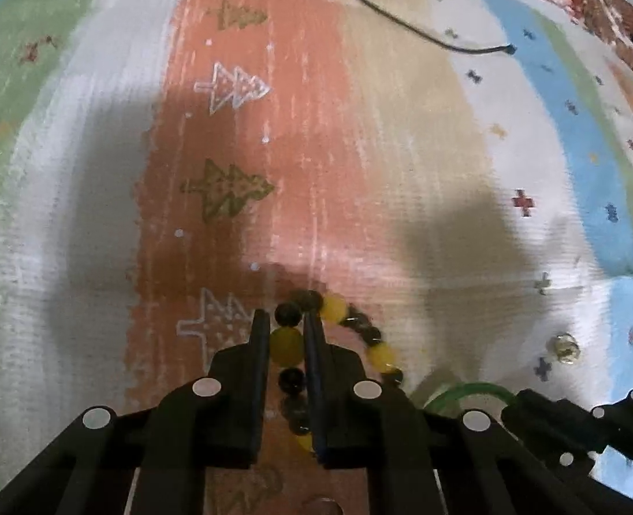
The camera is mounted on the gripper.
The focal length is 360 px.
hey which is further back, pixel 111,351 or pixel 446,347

Pixel 446,347.

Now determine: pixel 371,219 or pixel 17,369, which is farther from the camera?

Pixel 371,219.

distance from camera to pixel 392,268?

17.3 centimeters.

